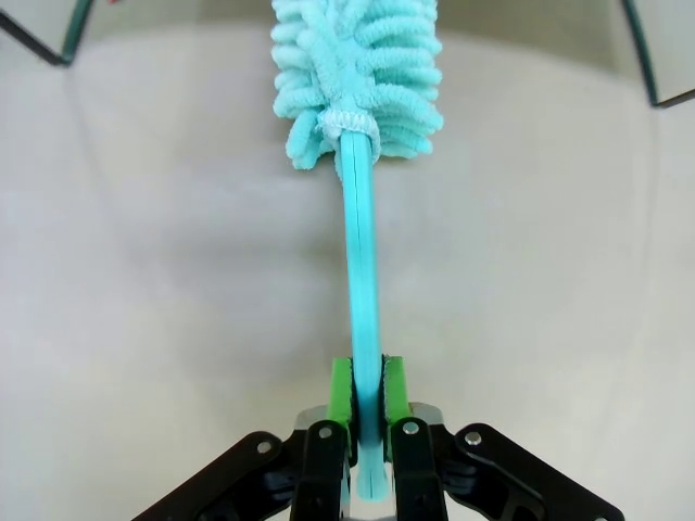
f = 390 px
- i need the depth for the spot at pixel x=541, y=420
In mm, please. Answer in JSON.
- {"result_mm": 208}
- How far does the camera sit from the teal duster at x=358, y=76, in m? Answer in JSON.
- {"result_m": 0.128}
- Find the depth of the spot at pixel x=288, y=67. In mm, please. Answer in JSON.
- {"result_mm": 135}
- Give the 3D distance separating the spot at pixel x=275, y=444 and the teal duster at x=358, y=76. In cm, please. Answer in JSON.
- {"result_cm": 12.1}
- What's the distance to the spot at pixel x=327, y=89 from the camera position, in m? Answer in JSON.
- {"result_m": 0.127}
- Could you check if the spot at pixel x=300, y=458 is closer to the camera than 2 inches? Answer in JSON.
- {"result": false}
